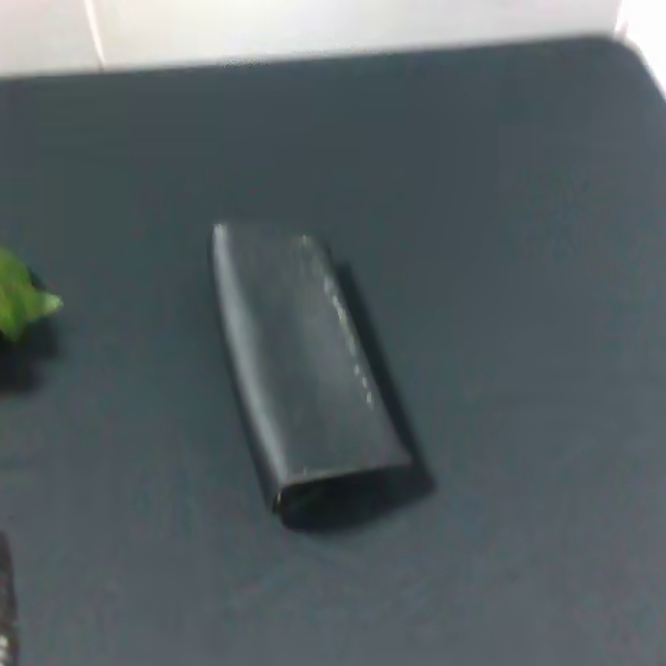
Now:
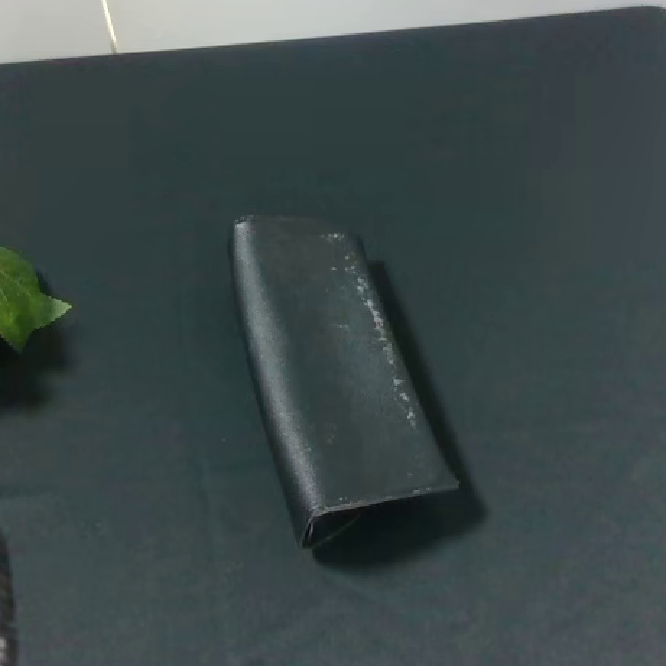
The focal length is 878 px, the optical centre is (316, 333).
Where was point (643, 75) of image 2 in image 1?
[587, 98]
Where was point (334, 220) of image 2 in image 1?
[304, 225]
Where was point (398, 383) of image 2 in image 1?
[358, 372]
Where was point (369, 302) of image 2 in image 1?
[334, 300]
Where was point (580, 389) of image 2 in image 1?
[521, 378]
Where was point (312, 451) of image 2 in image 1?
[281, 428]
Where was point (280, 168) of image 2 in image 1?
[255, 177]
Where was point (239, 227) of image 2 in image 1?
[217, 233]
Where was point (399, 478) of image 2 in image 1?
[358, 453]
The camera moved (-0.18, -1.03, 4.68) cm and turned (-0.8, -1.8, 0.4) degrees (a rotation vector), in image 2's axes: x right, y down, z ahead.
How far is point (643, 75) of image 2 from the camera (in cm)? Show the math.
In image 1: (587, 98)
Lens distortion: small
Corrected for the turn = (587, 98) rotated by (0.8, 1.8, -0.4) degrees = (617, 80)
Shift in x = 617 − 643 = -26 px
Pixels from centre = 617 − 316 = 301 px
Depth = (focal length × move right − pixels from centre × move ahead) / shift = (878 × (-0.18) − 301 × 4.68) / (-26) = (-158.04 − 1408.68) / (-26) = -1566.72 / (-26) = 60.3 cm
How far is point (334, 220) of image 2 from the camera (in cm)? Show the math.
In image 1: (304, 225)
Lens distortion: small
Corrected for the turn = (304, 225) rotated by (0.8, 1.8, -0.4) degrees = (331, 213)
Shift in y = 213 − 220 = -7 px, too small to triangulate
Estimated depth ≈ 51.9 cm
